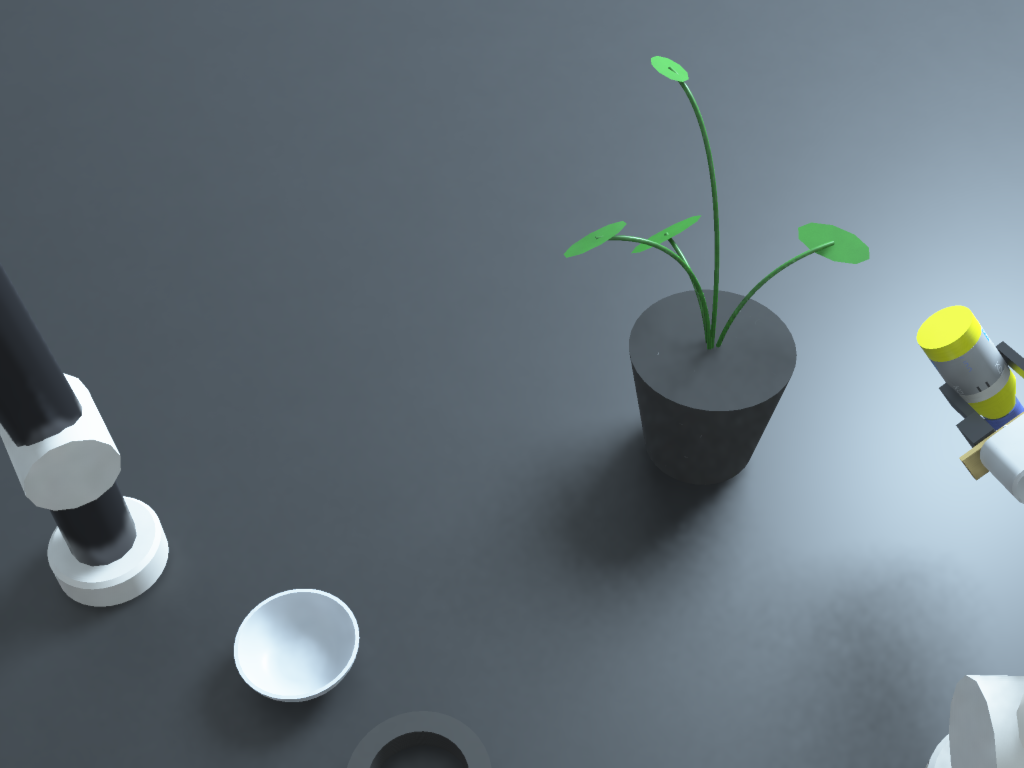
### What's the camera's distance to the bowl at (296, 645)?
Approx. 40.2 inches.

### Is the bottle at (970, 364) more in the foreground than point (323, 71)? Answer yes or no.
Yes.

### If I'm looking through this camera, how far away is point (869, 418)?
Approx. 46.2 inches.

### Give me the depth of point (977, 738).
Approx. 32.5 inches.

### camera to point (291, 671) longer than camera to point (475, 377)? Answer yes or no.
No.

